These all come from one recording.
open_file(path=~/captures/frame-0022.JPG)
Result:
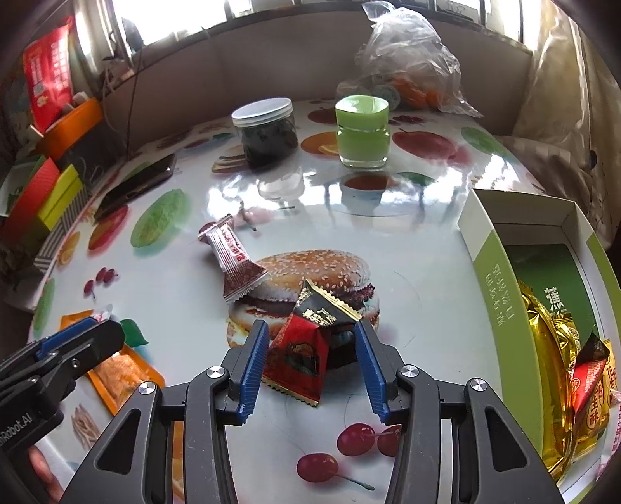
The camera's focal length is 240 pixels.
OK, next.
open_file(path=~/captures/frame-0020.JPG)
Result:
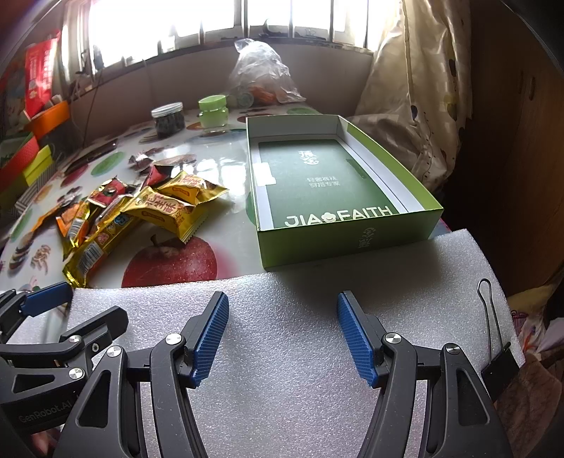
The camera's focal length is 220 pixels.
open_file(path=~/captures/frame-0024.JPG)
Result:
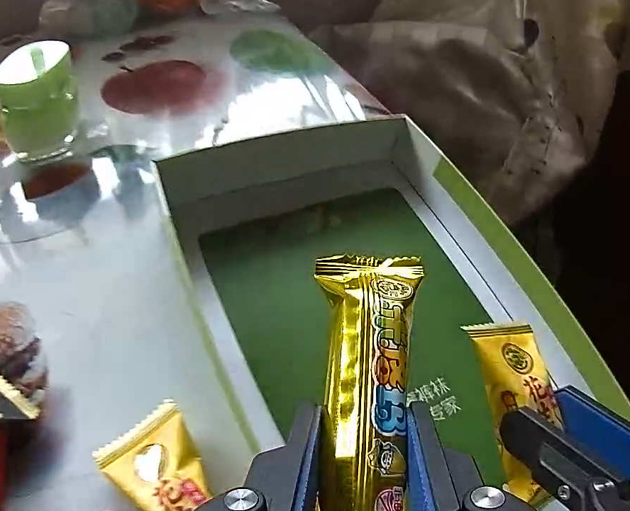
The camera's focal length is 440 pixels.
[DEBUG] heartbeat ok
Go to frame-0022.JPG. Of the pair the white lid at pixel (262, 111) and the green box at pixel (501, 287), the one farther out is the white lid.
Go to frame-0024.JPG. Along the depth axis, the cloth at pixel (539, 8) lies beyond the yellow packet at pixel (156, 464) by 29.0 centimeters.
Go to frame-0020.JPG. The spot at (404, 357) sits 6.1 centimeters from the camera.
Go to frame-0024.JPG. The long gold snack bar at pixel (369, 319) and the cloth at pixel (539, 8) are 51.3 centimeters apart.
